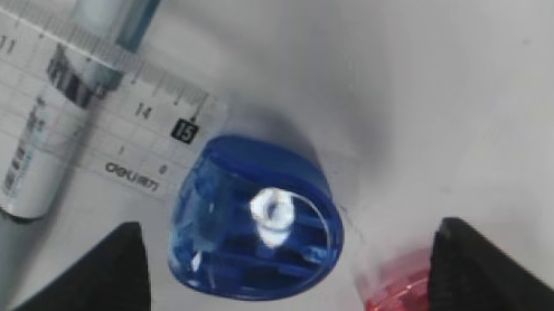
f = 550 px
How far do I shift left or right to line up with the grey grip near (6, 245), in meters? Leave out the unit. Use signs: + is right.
-0.066
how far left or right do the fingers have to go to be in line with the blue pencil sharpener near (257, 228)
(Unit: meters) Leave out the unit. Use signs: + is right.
-0.007
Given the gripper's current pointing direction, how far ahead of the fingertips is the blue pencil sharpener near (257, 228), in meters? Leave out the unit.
0.008
